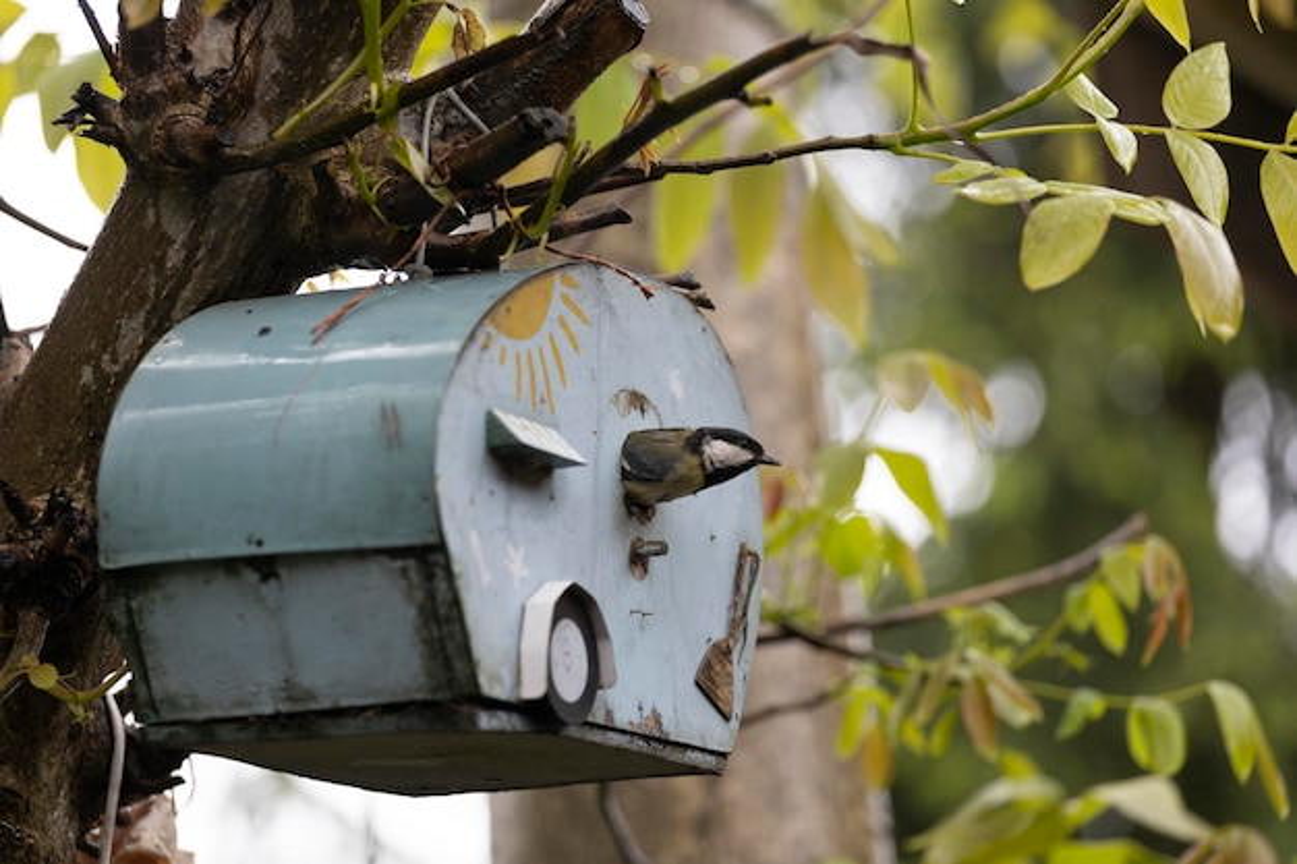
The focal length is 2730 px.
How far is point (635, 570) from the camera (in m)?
1.096
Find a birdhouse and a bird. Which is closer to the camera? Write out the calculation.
Birdhouse: at (434, 537), depth ≈ 95.8 cm
Bird: at (682, 463), depth ≈ 107.7 cm
Depths: 95.8 < 107.7
Closer: birdhouse
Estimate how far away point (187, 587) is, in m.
0.989
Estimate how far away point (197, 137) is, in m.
1.061
